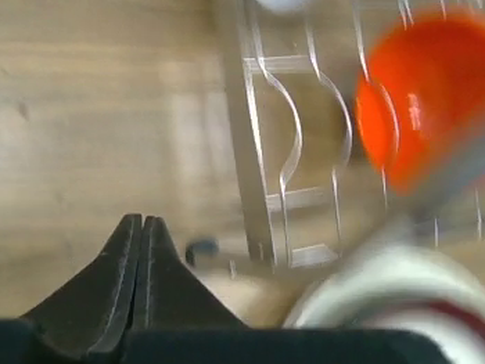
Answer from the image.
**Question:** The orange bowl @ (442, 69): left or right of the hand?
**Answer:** That's right.

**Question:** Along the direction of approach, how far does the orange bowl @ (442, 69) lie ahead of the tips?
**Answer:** 17 centimeters or so.

